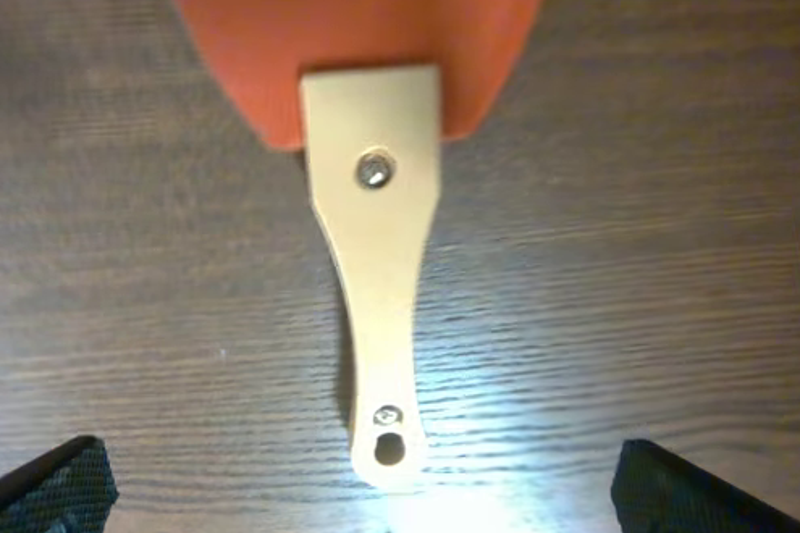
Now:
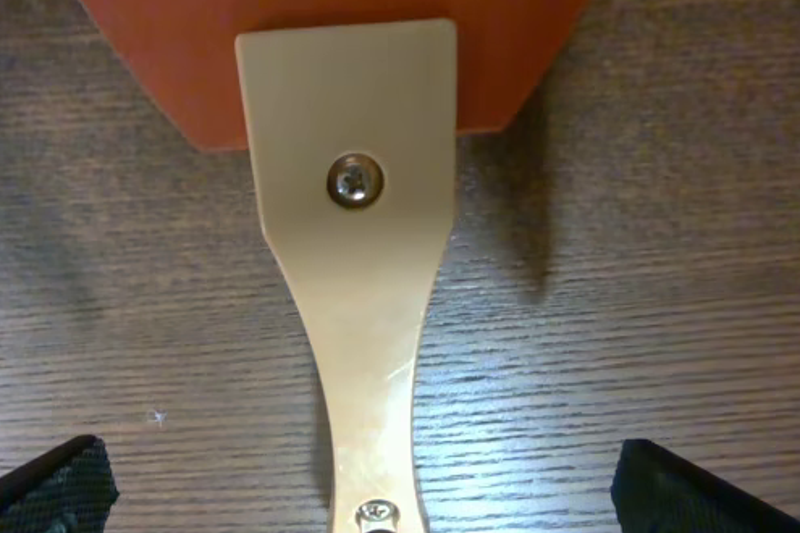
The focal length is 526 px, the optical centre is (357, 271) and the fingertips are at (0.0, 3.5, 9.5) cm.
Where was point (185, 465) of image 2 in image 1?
[240, 392]
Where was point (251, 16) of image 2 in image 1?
[307, 64]
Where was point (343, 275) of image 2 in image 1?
[367, 234]
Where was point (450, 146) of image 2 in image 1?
[437, 147]
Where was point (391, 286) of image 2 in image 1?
[399, 242]
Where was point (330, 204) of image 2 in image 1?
[359, 185]
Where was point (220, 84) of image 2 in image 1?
[288, 105]
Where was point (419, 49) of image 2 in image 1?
[417, 84]
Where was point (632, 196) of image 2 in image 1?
[559, 182]
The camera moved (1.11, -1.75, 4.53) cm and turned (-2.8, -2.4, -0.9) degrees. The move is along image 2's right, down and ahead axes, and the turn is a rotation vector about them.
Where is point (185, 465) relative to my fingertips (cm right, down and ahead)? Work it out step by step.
Match in image 1: (240, 392)
Lens distortion: small
Corrected for the turn = (240, 392) rotated by (2.8, 2.4, 0.9) degrees = (262, 363)
Disparity in y = 363 − 465 = -102 px
Pixels from centre = 363 − 271 = 92 px
Depth = (focal length × move down − pixels from centre × move ahead) ÷ disparity = (526 × (-1.75) − 92 × 4.53) ÷ (-102) = (-920.5 − 416.76) ÷ (-102) = -1337.26 ÷ (-102) = 13.1 cm
Right of the camera = (x − centre x) × depth ÷ focal length = (185 − 357) × 13.1 ÷ 526 = -4.3 cm
Down from the camera = (y − centre y) × depth ÷ focal length = (465 − 271) × 13.1 ÷ 526 = 4.8 cm
Offset = (right, down, depth) − fingertips = (-4.3, 4.8, 13.1) − (0.0, 3.5, 9.5) = (-4.3, 1.3, 3.6) cm
Is that point where the fingertips would close? no
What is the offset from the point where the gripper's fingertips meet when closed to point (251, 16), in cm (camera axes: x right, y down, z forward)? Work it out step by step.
Match in image 1: (307, 64)
Lens distortion: small
Corrected for the turn = (307, 64) rotated by (2.8, 2.4, 0.9) degrees = (332, 34)
Disparity in x = 332 − 251 = 81 px
Pixels from centre = 332 − 357 = -25 px
Depth = (focal length × move right − pixels from centre × move ahead) ÷ disparity = (526 × 1.11 − (-25) × 4.53) ÷ 81 = (583.86 − (-113.25)) ÷ 81 = 697.11 ÷ 81 = 8.6 cm
Right of the camera = (x − centre x) × depth ÷ focal length = (251 − 357) × 8.6 ÷ 526 = -1.7 cm
Down from the camera = (y − centre y) × depth ÷ focal length = (16 − 271) × 8.6 ÷ 526 = -4.2 cm
Offset = (right, down, depth) − fingertips = (-1.7, -4.2, 8.6) − (0.0, 3.5, 9.5) = (-1.7, -7.7, -0.9) cm
Is that point where the fingertips would close? no
